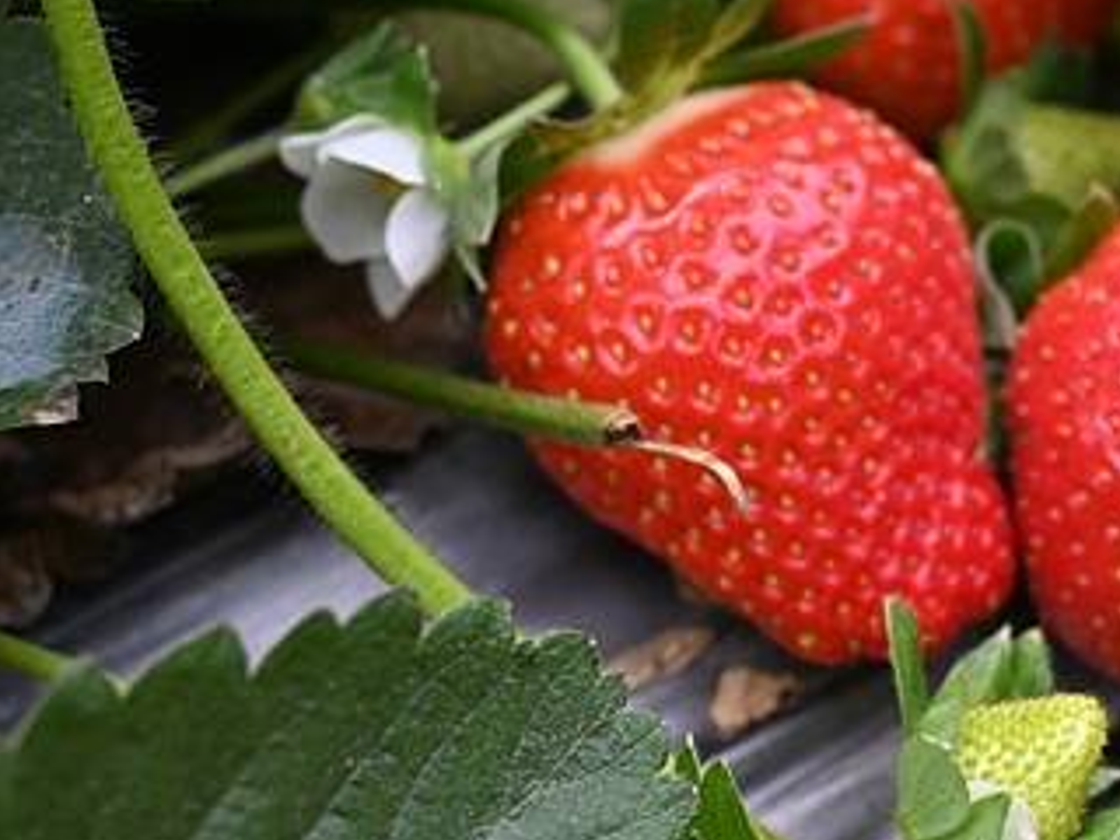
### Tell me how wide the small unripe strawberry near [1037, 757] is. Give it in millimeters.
Roughly 10mm

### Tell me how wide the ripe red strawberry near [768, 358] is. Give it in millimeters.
Roughly 36mm

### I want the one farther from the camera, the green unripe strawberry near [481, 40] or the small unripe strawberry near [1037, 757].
The green unripe strawberry

